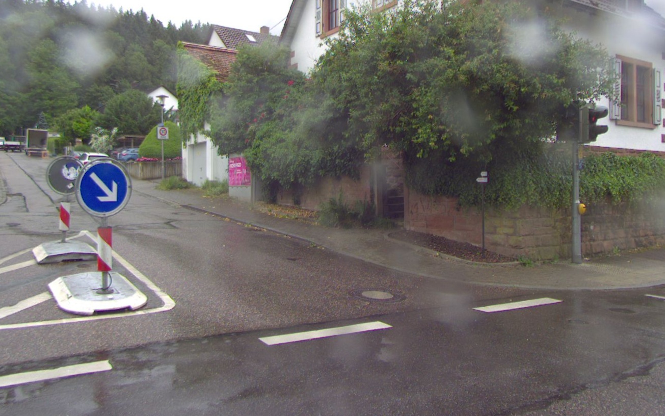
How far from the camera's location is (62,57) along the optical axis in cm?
539

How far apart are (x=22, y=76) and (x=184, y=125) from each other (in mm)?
19941

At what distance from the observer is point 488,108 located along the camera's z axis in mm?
9249

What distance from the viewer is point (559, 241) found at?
10.8 m

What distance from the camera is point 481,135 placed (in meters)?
9.12

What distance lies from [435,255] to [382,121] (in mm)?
2679

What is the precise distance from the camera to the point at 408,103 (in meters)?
9.49

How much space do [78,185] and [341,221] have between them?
788 cm

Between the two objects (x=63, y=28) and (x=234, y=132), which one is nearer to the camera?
(x=63, y=28)

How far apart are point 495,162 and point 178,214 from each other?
21.5 feet

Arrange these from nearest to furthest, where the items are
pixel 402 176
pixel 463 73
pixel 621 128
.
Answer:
pixel 463 73, pixel 402 176, pixel 621 128

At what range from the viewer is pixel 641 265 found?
996 cm

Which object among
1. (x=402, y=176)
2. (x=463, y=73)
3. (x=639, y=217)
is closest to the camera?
(x=463, y=73)

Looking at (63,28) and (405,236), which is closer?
(63,28)

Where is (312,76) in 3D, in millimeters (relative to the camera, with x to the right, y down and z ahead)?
(-455, -2857, 11216)

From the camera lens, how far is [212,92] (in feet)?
69.6

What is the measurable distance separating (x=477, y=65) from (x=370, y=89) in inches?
80.4

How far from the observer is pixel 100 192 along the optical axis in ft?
18.9

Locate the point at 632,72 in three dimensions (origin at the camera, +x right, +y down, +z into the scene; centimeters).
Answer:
(997, -439, 1736)

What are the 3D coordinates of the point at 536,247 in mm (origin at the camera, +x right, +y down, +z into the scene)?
(3986, 731, 10299)

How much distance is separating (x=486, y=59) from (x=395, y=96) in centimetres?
174

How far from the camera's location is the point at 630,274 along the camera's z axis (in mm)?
9119

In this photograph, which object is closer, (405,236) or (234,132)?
(405,236)
